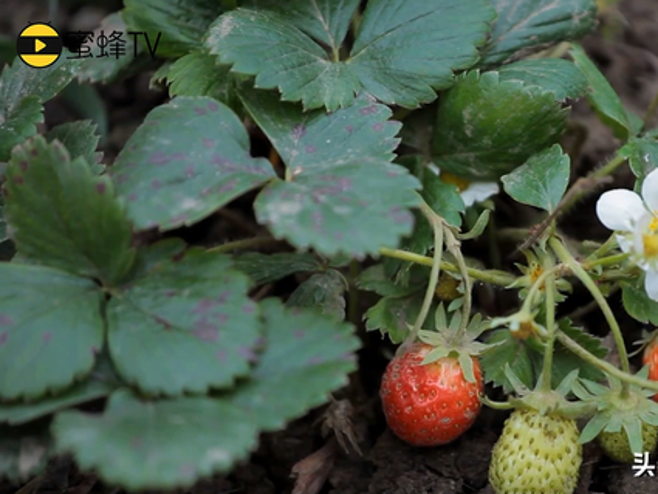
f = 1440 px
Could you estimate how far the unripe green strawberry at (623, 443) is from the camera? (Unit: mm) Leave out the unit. 315
